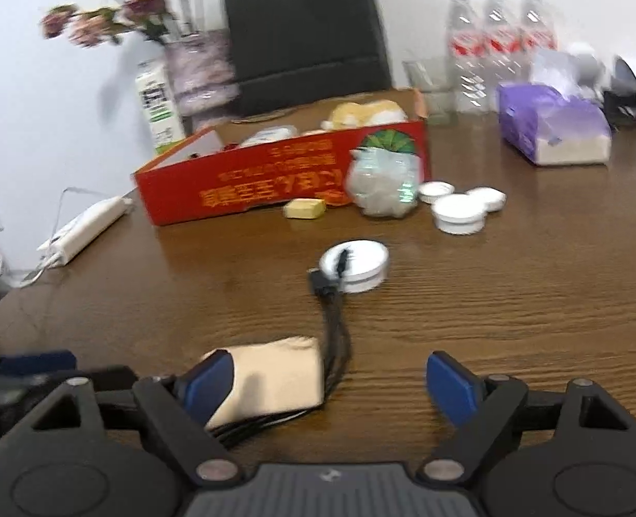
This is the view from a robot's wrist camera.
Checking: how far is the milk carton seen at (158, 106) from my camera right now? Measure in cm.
66.8

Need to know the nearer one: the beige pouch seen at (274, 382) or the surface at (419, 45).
beige pouch seen at (274, 382)

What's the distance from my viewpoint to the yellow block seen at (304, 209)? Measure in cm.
34.5

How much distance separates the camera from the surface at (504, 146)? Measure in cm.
41.6

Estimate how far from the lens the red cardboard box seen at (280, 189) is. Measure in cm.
37.4

